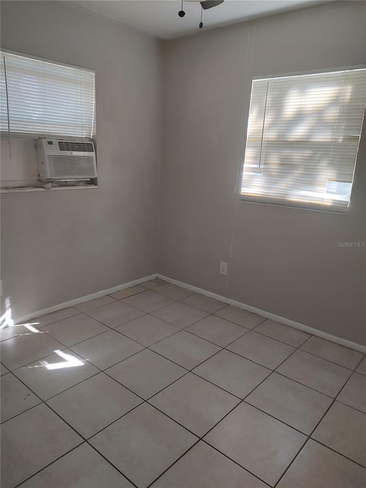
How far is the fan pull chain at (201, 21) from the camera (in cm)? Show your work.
Edge pixels: (202, 7), (200, 28)
Actual size ≈ 9.4 cm
Apparent size = √((202 − 200)² + (28 − 7)²) = 21 px
Focal length ≈ 340 px
Distance = focal length × actual size / apparent size = 340 × 9.4 / 21 = 152.2 cm
